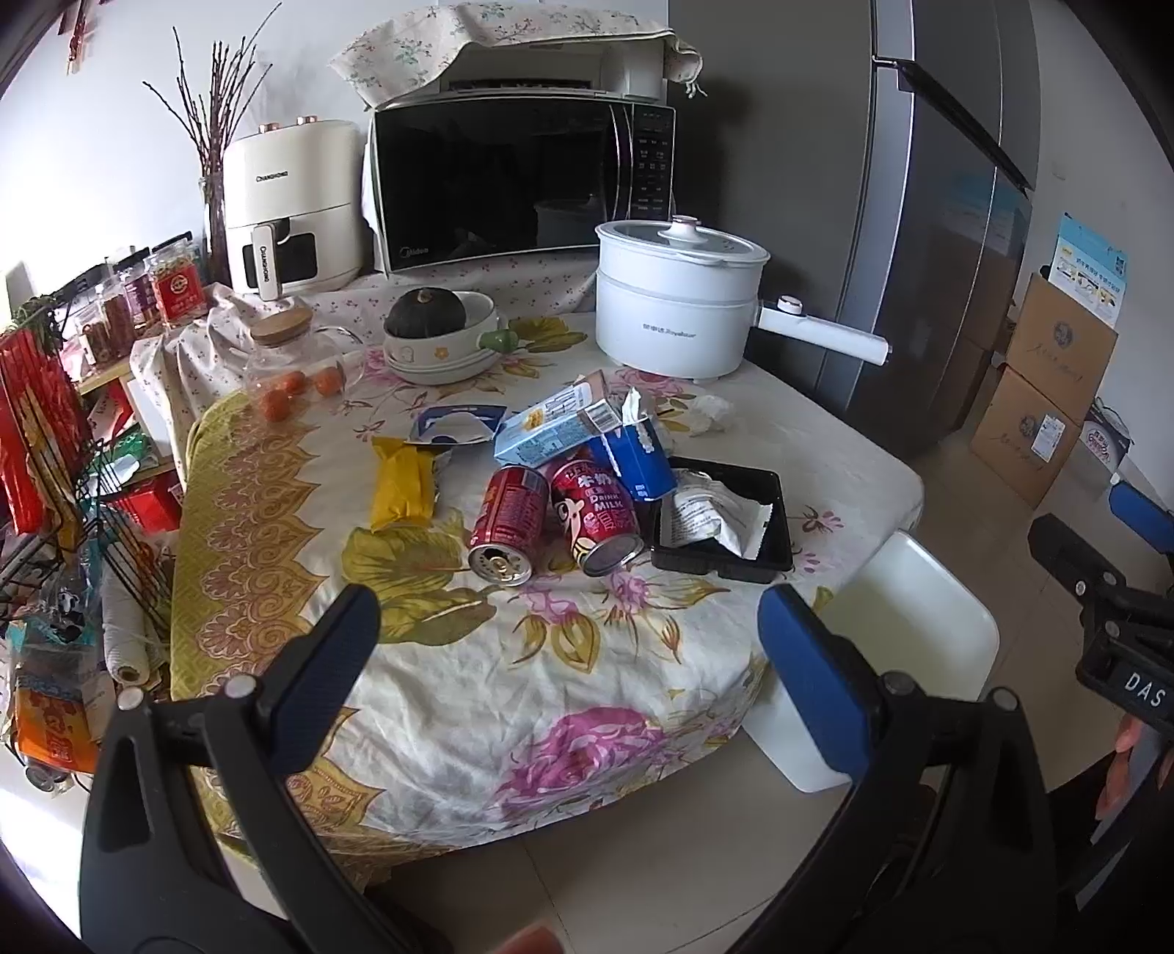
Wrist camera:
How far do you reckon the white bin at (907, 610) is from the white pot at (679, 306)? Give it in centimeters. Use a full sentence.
Going straight from the white bin at (907, 610) to the white pot at (679, 306) covers 48.3 centimeters.
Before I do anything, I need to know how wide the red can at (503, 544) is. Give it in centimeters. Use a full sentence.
A grasp on the red can at (503, 544) requires a jaw opening of about 4.8 centimeters.
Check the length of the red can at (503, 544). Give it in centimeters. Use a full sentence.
Taking its longest dimension, the red can at (503, 544) measures about 9.5 centimeters.
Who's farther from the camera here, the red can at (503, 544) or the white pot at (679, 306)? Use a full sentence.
Of the two, the red can at (503, 544) and the white pot at (679, 306), the farther is the white pot.
